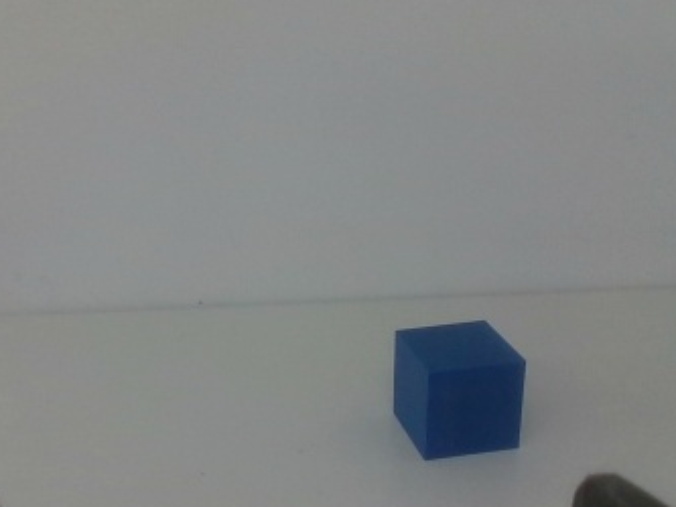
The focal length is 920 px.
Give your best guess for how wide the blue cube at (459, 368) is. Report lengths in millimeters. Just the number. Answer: 68
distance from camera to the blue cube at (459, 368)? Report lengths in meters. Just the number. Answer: 0.444
